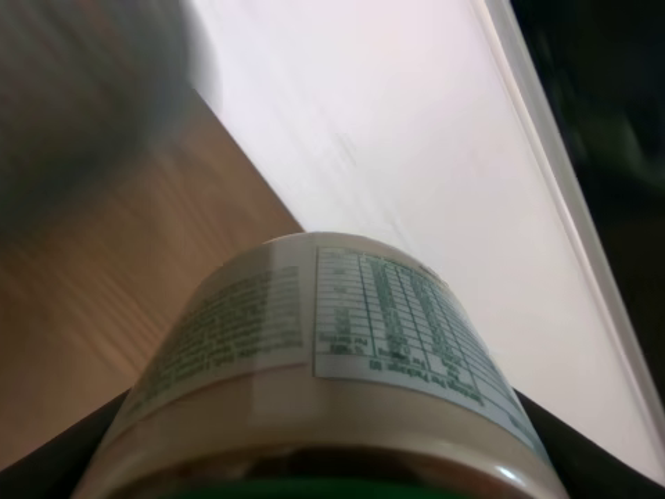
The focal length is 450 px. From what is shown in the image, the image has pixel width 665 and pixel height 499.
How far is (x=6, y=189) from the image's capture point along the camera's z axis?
39.3 cm

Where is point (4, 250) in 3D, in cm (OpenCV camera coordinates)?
(-28.8, 0.1, 38.1)

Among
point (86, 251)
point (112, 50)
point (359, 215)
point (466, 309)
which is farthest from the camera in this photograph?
point (466, 309)

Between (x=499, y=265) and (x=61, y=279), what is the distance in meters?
0.564

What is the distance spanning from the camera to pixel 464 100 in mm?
516

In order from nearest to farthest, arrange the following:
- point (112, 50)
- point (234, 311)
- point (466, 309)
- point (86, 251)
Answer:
point (234, 311) → point (86, 251) → point (112, 50) → point (466, 309)

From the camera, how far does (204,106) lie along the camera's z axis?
2.016 feet

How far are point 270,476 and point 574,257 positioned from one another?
0.664m

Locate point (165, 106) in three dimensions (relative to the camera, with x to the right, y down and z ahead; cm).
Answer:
(-21.2, -18.1, 55.9)

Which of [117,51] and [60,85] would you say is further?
[117,51]

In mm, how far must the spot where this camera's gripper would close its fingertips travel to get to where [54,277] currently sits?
406

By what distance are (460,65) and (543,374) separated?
587 mm

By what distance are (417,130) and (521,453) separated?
53.1 cm

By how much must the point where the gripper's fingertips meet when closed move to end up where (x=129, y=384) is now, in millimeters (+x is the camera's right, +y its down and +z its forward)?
(-201, 103, 350)

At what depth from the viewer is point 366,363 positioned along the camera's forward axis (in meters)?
0.063

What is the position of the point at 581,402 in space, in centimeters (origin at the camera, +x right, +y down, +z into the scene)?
(45.7, 28.2, 84.1)

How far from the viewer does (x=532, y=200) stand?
58.0 cm

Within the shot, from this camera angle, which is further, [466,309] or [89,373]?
[466,309]

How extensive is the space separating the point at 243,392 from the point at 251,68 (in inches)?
22.39

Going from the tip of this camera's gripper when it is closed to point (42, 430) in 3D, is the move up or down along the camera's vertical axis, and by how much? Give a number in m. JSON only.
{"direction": "down", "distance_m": 0.122}

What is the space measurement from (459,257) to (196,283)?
384 mm

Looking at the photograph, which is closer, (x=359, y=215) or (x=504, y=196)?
(x=504, y=196)

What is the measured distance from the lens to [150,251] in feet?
1.632

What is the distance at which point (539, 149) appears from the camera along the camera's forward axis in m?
0.531

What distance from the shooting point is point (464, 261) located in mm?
684

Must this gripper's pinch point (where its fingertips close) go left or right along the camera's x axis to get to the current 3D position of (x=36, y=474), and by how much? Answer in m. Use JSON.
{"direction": "left", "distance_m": 0.036}

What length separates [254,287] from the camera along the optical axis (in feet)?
0.263
